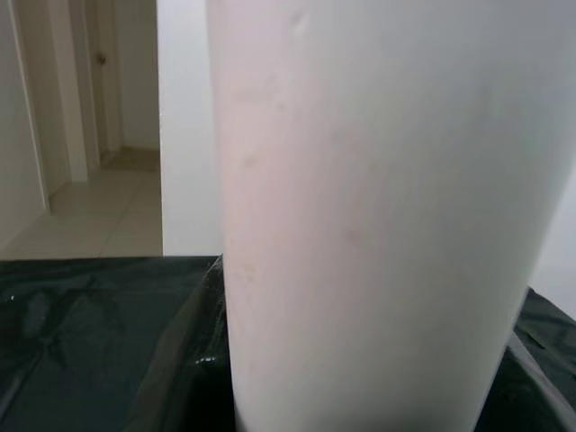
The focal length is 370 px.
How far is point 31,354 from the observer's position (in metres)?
0.41

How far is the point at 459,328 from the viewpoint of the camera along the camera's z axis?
0.197 feet

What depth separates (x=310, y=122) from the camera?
5.0cm

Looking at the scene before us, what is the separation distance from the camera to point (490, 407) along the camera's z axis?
0.211ft

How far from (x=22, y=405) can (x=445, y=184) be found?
0.45 m

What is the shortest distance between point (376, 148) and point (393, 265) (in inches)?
0.73

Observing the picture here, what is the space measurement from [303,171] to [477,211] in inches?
1.02

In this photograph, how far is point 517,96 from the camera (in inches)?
1.85

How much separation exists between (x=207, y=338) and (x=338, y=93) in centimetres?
4.4

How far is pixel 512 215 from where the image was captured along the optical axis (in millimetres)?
55

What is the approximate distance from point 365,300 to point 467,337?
2.0 centimetres

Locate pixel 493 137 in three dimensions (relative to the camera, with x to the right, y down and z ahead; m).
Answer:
(0.027, -0.010, 0.049)

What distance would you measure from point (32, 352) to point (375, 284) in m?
0.49

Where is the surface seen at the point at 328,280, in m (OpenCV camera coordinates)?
(0.006, 0.010, 0.057)

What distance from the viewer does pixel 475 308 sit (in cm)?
6.0

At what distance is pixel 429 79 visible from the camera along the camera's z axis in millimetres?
45

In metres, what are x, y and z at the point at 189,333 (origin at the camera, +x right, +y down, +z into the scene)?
(-0.017, 0.020, 0.062)

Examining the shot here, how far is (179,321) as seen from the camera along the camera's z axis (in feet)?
0.22
